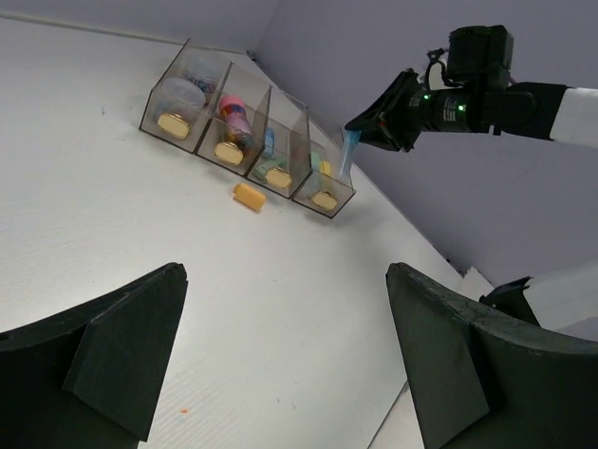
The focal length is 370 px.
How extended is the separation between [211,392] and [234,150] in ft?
1.011

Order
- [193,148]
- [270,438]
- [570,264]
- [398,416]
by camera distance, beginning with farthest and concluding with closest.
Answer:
1. [570,264]
2. [193,148]
3. [398,416]
4. [270,438]

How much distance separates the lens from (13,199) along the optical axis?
337 millimetres

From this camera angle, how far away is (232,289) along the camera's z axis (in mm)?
405

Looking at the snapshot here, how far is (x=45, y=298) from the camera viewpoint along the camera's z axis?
296mm

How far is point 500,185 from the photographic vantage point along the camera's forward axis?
707mm

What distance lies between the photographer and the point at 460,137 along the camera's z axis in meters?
0.724

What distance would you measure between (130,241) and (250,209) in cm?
17.6

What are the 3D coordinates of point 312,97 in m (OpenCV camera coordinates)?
(0.032, -0.301, 0.881)

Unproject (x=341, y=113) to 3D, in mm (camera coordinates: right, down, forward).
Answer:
(96, -253, 851)

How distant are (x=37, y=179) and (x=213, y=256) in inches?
7.42

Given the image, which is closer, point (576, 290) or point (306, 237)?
point (576, 290)

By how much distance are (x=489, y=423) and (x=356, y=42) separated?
83.9 cm

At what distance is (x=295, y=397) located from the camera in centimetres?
36.0

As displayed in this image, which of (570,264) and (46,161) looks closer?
(46,161)

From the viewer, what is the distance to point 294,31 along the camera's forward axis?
86.3 cm

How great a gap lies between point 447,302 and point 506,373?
0.034 meters

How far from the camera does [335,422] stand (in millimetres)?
364

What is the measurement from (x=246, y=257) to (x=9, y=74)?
13.81 inches

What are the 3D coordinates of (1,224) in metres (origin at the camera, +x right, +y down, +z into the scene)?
(-0.255, 0.000, 0.316)

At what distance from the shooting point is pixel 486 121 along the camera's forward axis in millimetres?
433

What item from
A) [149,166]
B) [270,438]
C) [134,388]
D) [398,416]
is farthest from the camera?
[149,166]

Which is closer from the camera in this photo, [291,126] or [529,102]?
[529,102]
